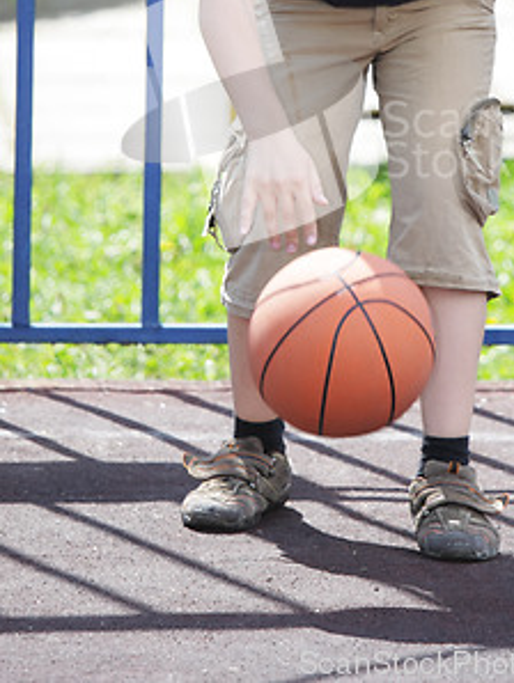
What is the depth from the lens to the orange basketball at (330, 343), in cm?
591.6
